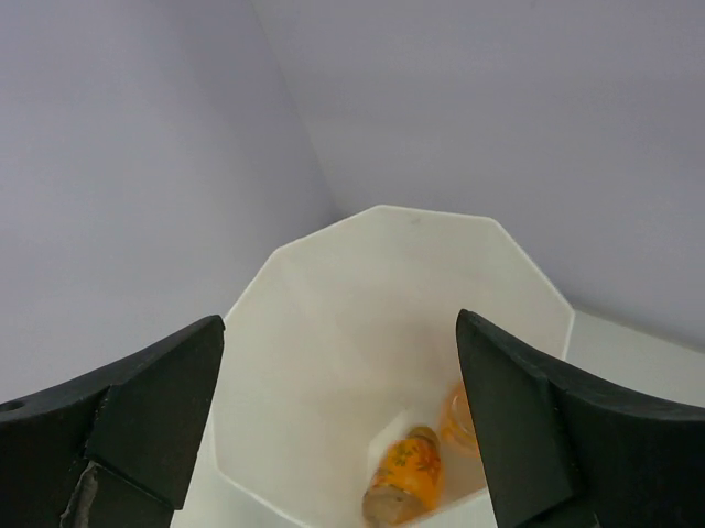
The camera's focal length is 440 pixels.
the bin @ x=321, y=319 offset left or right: left: 0.8 inches
